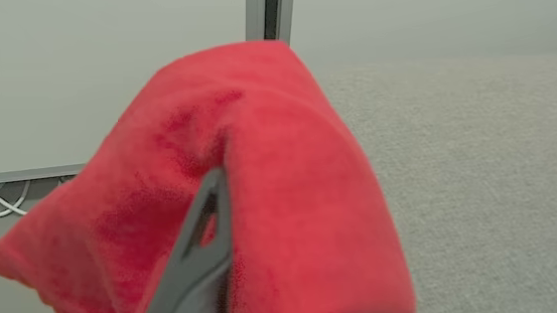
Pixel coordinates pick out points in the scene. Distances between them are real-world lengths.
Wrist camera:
The distance separating point (11, 312) and point (454, 246) is roughly 25 inches.
The distance of point (341, 179) from point (490, 131) is about 14 inches.
Point (11, 312) appears at a camera distance of 26 inches.
Measured in 3D, the distance from point (349, 157) to point (464, 244) is 9 inches.
